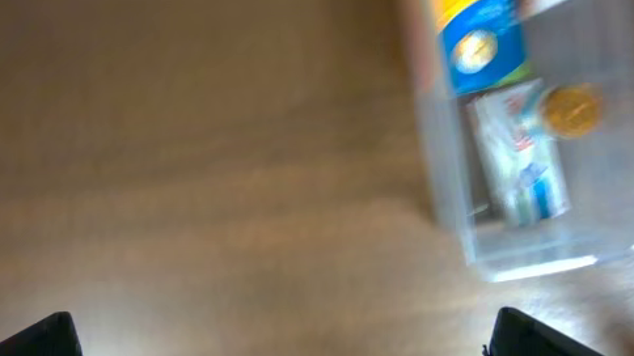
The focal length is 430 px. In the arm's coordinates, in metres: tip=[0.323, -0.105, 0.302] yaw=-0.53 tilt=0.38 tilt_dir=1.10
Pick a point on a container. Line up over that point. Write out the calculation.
Container: pixel (578, 32)
Spot straight below the gripper: (294, 192)
Error right in the image ≈ 0.259 m
Error up in the image ≈ 0.153 m
Image right, in the arm's axes = (cos(yaw), sin(yaw)) = (cos(-0.53), sin(-0.53)) = (0.863, -0.506)
Image up, in the arm's axes = (-sin(yaw), cos(yaw)) = (0.506, 0.863)
Move = error right × image right + error up × image up = 0.259 × (0.863, -0.506) + 0.153 × (0.506, 0.863) = (0.301, 0.001) m
Target = tip + move = (0.323, -0.105) + (0.301, 0.001) = (0.624, -0.104) m
Length of the move = √(0.301² + 0.001²) = 0.301 m
Lined up already (within 0.02 m)? 0.301 ≥ 0.02, so no
